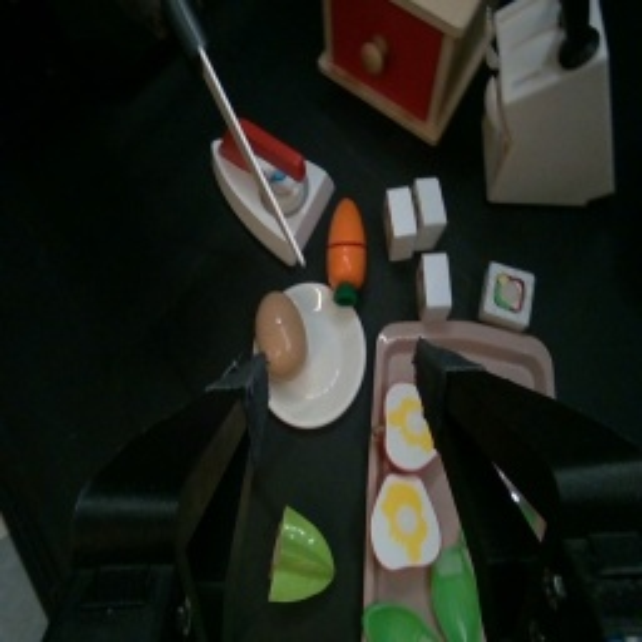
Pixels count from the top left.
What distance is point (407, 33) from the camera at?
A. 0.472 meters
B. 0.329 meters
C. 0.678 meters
B
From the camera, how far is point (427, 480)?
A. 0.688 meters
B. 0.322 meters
B
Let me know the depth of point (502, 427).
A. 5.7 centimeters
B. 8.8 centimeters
B
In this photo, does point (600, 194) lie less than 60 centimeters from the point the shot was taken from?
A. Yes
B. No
A
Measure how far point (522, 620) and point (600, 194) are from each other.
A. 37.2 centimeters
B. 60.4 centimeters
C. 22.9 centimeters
A
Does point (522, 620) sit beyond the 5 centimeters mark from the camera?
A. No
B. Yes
B
